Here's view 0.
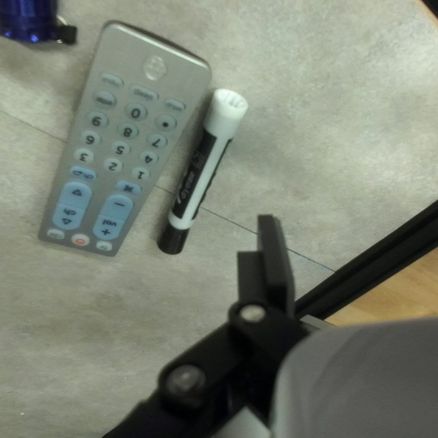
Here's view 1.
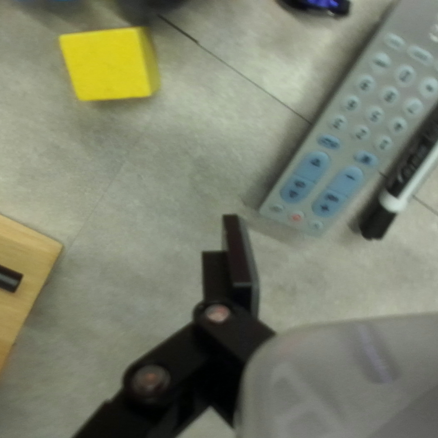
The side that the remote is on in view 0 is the left.
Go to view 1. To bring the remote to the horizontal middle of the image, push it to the left.
